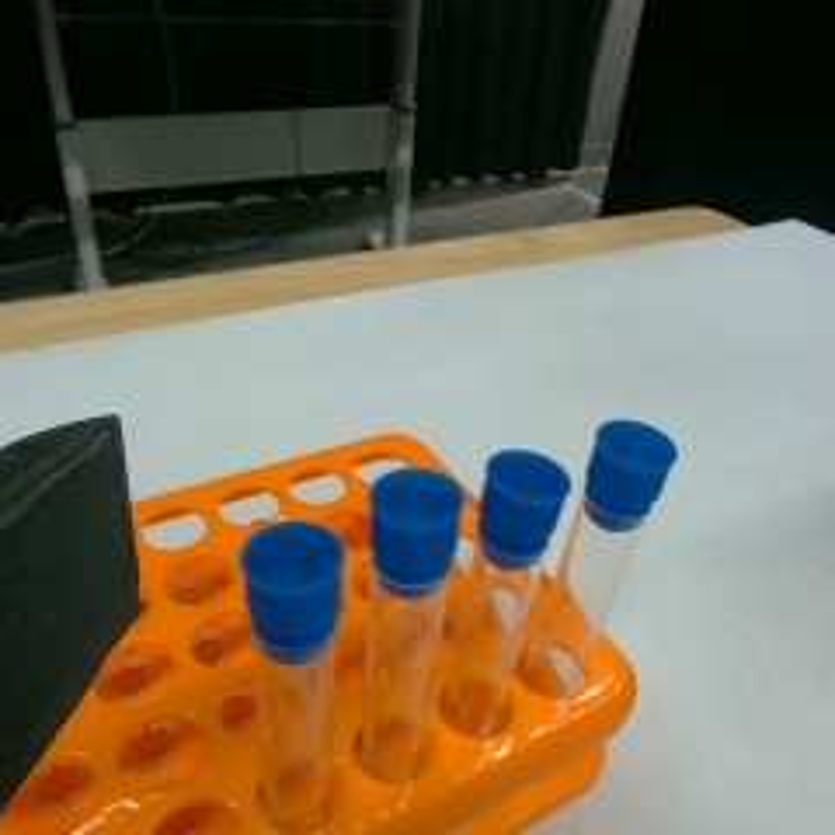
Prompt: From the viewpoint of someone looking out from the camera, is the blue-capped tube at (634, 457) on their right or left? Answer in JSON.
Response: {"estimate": "right"}

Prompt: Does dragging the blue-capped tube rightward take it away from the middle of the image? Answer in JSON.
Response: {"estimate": "yes"}

